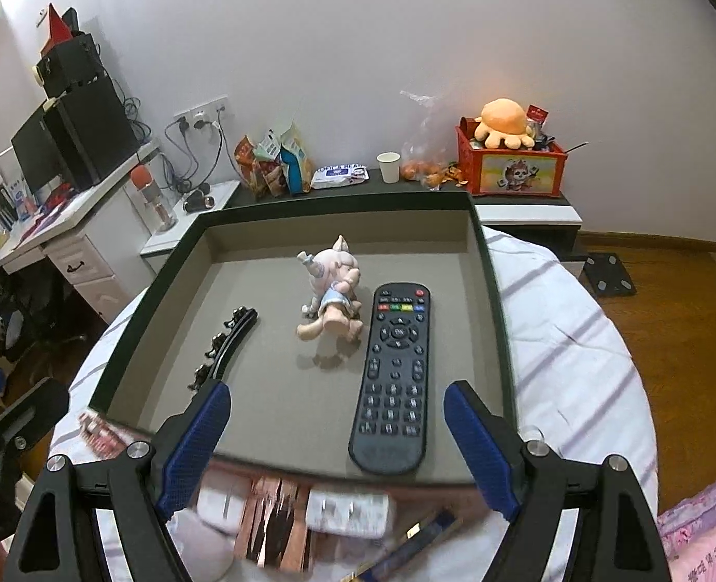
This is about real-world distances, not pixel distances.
The direct distance between pixel (279,132) and pixel (261,117) works out to 88mm.
Pixel (376,52) sits 800mm from the camera.
In this image, the depth of pixel (444,155) is roughly 1002mm.
